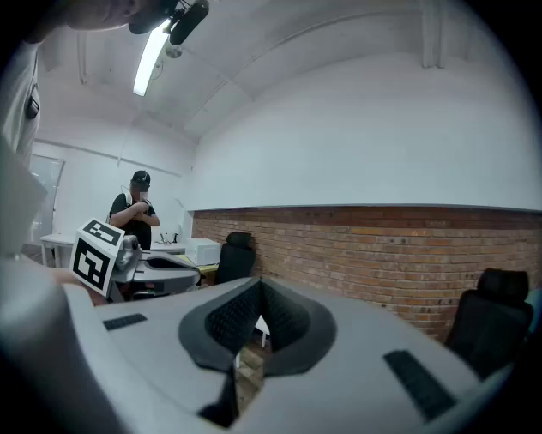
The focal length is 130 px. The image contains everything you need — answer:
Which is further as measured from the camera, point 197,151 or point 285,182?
point 197,151

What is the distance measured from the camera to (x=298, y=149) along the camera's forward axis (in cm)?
98.2

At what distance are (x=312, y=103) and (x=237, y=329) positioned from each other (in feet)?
4.885

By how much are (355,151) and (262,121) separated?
1.049m

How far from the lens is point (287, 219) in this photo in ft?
3.701

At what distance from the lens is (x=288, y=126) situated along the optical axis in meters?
1.059

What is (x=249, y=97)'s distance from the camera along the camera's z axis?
4.453 ft

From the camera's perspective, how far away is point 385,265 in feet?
2.195

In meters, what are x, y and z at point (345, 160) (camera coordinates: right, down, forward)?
(0.507, -0.383, 0.775)

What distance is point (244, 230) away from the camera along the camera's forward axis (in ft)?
4.576

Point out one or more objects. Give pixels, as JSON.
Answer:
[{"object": "person", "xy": [134, 207]}]

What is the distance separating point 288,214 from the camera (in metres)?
1.127

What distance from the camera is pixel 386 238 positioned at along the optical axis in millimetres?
693

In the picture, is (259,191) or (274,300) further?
(259,191)

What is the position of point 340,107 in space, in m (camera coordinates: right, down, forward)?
(0.580, -0.900, 0.801)

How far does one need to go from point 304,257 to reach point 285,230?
28.9 cm

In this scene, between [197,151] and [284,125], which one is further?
[197,151]

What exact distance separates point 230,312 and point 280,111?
1.578 meters
